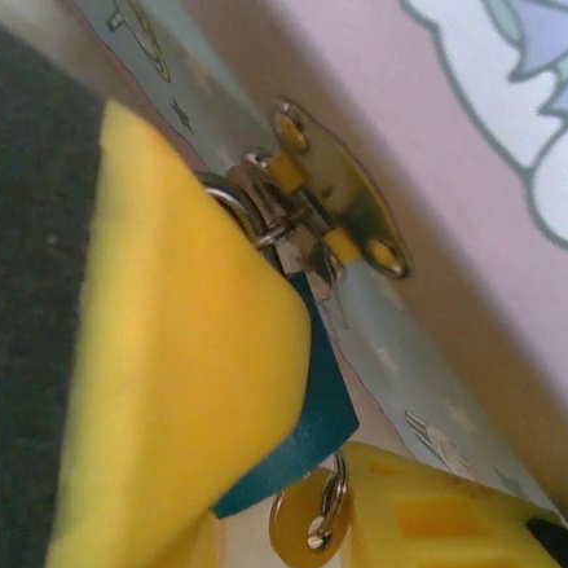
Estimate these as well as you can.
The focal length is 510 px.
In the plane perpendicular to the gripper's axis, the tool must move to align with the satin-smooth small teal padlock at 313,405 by 0 inches right and 1 inch up.
